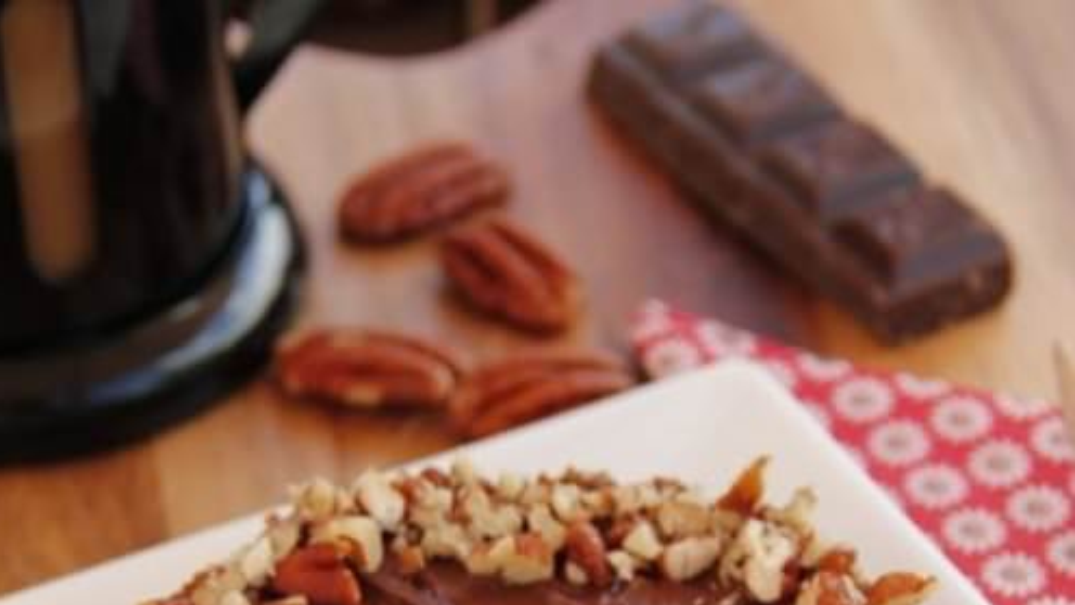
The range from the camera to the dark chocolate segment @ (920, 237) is 60.3 cm.
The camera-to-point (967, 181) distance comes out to 64.5 cm.
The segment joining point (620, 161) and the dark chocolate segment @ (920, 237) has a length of 7.0 cm.
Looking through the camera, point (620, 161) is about 65.0 cm away.
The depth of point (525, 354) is 59.8 cm.
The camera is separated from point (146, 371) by 58.2 cm.
